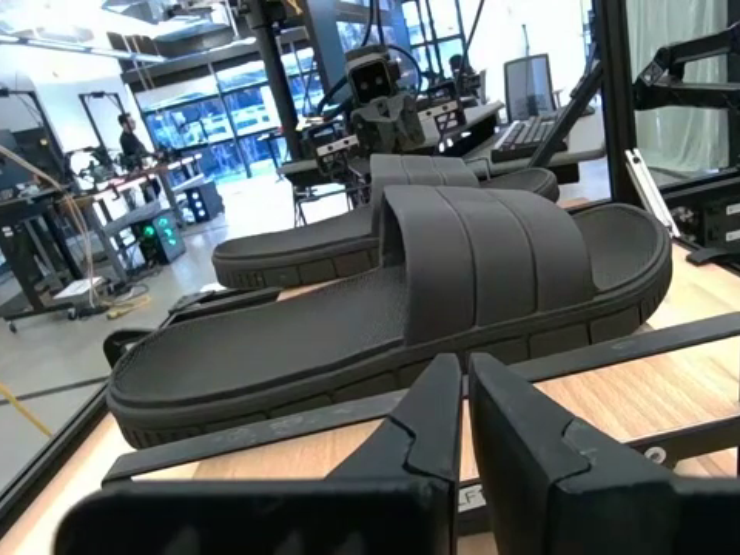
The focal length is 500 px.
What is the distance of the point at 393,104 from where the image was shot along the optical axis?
0.565 m

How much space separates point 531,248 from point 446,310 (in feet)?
0.143

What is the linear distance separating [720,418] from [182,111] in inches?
220.43

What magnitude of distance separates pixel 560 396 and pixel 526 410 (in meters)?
0.132

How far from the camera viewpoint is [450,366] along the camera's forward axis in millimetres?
96

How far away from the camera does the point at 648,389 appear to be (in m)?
0.180

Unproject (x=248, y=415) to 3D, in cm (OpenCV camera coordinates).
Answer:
(-4.8, 5.6, 20.6)

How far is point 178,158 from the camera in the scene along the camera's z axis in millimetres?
5180

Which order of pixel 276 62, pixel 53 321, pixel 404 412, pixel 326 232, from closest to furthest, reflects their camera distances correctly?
pixel 404 412 < pixel 326 232 < pixel 276 62 < pixel 53 321

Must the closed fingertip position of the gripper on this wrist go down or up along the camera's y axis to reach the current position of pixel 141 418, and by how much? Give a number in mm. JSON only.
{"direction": "down", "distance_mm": 38}

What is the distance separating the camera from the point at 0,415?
2909 millimetres

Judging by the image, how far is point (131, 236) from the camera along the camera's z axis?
203.39 inches

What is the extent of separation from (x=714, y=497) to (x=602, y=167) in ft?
3.202

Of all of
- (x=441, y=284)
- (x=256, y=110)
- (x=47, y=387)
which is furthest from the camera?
(x=256, y=110)

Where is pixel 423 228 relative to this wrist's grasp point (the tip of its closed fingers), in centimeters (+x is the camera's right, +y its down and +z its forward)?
(0.2, -4.0, 9.7)

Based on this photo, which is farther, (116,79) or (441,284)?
(116,79)

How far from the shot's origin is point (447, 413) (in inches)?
2.90

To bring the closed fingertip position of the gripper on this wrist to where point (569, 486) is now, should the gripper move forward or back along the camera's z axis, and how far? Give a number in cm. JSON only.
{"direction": "back", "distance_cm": 5.4}

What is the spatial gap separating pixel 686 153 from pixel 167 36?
15.980ft

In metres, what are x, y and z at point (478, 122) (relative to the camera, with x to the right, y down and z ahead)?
(0.287, -0.406, 1.293)

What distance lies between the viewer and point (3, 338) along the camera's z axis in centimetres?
423.6

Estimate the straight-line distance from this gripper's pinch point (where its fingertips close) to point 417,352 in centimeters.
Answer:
9.4

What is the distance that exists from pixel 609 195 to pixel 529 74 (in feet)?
10.317

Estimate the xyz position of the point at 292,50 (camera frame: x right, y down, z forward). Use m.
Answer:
(-0.187, -0.555, 1.240)

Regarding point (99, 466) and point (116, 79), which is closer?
point (99, 466)

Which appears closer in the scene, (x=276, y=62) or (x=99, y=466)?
(x=99, y=466)

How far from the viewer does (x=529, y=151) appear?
100.2cm
